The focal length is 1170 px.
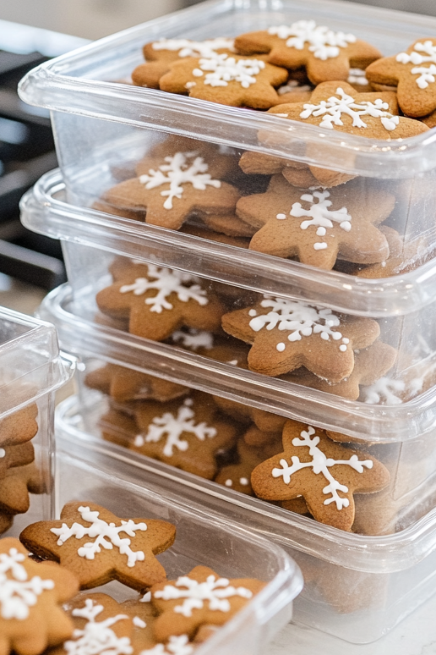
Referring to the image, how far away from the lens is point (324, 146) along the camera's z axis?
2.07 ft

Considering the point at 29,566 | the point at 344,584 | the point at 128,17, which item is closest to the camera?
the point at 29,566

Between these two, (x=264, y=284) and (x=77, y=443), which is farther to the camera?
(x=77, y=443)

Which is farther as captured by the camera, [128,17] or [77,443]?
[128,17]

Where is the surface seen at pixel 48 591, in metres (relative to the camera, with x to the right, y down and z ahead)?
(-0.08, 0.13, 0.59)

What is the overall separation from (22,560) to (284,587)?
0.13m

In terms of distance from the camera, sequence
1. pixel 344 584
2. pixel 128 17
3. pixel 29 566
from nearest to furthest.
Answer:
pixel 29 566 → pixel 344 584 → pixel 128 17

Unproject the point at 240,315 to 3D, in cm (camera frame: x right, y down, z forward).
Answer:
(1, -1, 73)

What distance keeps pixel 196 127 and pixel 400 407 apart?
20 cm

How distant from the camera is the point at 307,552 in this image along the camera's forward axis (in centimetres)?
71

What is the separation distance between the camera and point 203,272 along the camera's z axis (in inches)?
28.5

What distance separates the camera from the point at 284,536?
717 mm

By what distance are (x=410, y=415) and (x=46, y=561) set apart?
0.74 feet

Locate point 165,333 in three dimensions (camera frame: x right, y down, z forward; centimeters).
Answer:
(-3, 0, 76)

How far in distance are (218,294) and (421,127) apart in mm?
170

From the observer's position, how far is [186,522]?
0.68 metres

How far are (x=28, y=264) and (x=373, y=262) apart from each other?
413mm

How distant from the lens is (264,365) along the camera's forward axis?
70 cm

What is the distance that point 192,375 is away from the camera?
0.76 metres

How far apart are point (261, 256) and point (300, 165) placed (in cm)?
6

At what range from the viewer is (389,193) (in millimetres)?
650

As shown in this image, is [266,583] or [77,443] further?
[77,443]

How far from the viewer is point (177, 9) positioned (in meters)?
2.54
